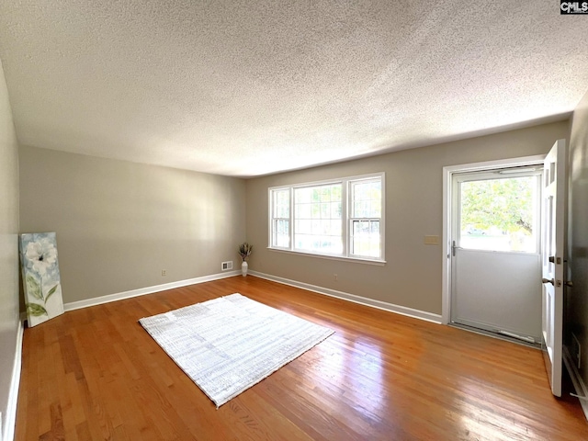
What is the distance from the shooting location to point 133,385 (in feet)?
6.38

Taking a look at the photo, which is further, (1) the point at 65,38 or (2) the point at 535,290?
(2) the point at 535,290

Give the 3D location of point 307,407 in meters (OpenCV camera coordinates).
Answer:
(0.10, 1.38, 1.72)

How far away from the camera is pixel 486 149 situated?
2.79 metres

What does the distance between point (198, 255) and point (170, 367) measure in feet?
10.3

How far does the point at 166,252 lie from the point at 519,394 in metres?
5.22

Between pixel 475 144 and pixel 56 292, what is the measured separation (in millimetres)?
6008

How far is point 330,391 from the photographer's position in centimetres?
188

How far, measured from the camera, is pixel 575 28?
1.21 m

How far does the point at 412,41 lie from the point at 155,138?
9.59 feet

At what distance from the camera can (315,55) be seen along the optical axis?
143cm

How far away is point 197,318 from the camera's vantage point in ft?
10.7

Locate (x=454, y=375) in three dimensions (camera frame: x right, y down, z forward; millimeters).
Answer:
(1424, 1375, 2064)

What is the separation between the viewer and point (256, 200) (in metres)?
5.78

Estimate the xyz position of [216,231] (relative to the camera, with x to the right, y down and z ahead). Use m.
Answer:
(-1.82, 0.25, 5.45)

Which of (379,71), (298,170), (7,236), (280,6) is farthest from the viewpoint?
(298,170)

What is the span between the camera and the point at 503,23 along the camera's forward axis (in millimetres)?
1177

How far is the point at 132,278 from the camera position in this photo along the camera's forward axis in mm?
4219

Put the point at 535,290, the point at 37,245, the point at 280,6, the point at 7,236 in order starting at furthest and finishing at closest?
1. the point at 37,245
2. the point at 535,290
3. the point at 7,236
4. the point at 280,6

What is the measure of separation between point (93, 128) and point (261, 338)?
308 cm

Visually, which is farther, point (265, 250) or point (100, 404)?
point (265, 250)

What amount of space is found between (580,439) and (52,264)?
5.65m

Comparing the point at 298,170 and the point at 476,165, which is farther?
the point at 298,170
